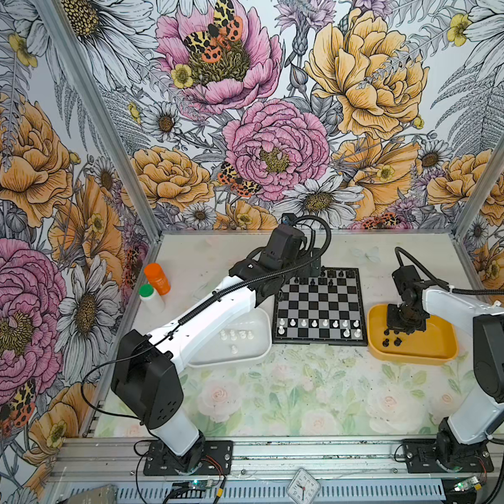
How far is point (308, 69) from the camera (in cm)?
85.6
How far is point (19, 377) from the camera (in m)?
0.66
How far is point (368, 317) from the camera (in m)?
0.94
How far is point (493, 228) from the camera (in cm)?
108.9
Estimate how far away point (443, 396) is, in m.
0.85
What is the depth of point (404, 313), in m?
0.82
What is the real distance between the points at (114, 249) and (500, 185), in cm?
126.3
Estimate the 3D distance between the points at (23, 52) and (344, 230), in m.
1.04
